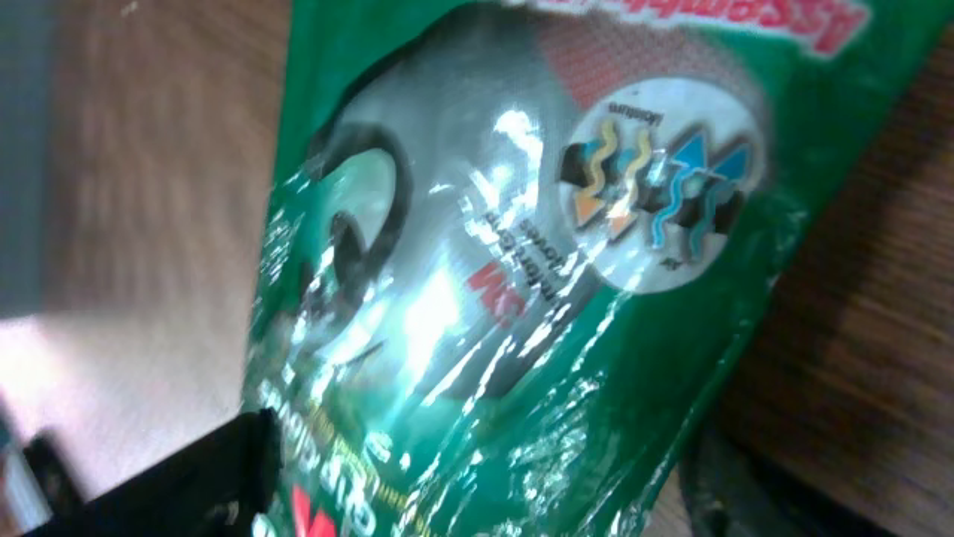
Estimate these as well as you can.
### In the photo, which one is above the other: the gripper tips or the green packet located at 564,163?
The green packet located at 564,163.

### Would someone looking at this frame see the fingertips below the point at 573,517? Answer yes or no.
No.

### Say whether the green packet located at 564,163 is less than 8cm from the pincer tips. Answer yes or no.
Yes.

